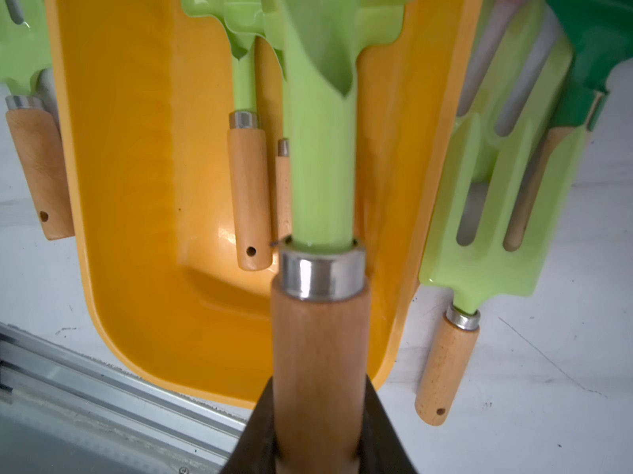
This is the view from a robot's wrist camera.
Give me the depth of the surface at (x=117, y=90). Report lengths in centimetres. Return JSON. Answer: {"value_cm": 13.7}
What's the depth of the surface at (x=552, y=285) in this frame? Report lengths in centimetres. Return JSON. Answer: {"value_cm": 17.3}
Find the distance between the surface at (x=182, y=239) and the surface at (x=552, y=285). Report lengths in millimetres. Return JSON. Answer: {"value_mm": 254}
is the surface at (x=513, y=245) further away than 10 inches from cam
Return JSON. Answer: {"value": false}
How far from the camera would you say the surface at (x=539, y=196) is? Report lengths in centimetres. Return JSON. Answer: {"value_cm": 14.4}
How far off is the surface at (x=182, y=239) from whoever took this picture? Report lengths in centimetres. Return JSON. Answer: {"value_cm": 19.2}
